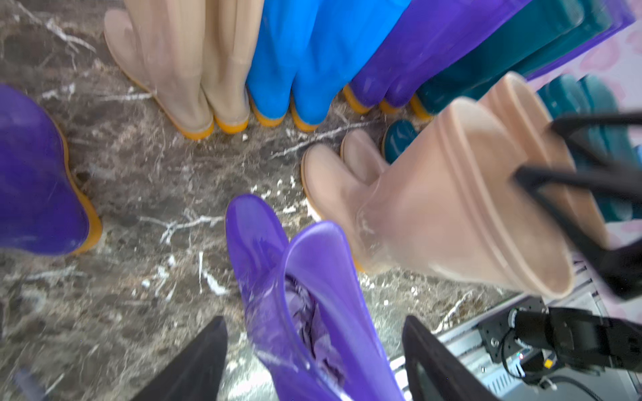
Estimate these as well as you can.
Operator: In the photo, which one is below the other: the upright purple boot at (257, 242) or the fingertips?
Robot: The fingertips.
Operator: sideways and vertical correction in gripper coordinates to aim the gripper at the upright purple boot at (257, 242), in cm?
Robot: Left by 7.9 cm; down by 10.5 cm.
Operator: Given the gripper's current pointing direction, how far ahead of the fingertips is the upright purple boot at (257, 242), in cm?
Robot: Approx. 19.6 cm.
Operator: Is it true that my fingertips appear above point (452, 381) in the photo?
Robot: Yes.
